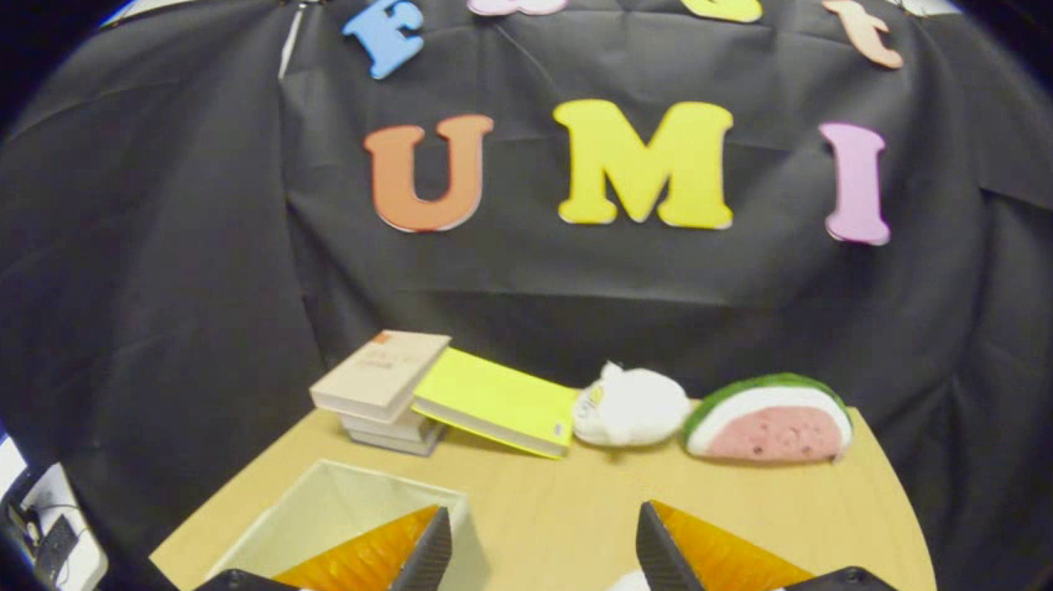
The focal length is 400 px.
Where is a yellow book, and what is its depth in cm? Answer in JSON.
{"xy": [483, 397], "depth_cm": 63.4}
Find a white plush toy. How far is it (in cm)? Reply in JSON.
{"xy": [631, 407], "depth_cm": 61.2}
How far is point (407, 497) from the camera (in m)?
0.363
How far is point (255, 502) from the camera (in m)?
0.464
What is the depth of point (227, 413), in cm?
79.8
